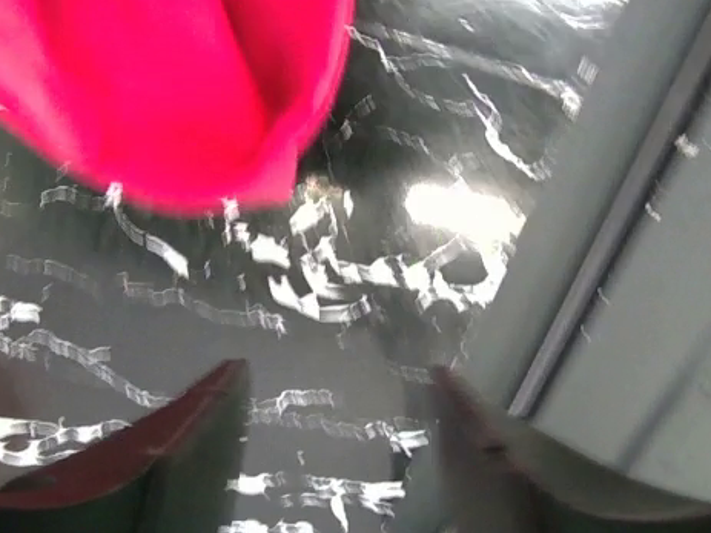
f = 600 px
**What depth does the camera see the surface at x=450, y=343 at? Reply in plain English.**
Maybe 24.9 centimetres.

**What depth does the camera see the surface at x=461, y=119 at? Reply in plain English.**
Maybe 20.9 centimetres.

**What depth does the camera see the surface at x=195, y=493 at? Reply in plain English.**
Maybe 9.2 centimetres.

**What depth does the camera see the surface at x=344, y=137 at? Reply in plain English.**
Maybe 21.2 centimetres.

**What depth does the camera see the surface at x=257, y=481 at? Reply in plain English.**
Maybe 28.4 centimetres.

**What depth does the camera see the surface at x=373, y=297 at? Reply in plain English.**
Maybe 23.9 centimetres.

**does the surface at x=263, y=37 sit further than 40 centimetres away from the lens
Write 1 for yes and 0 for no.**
0

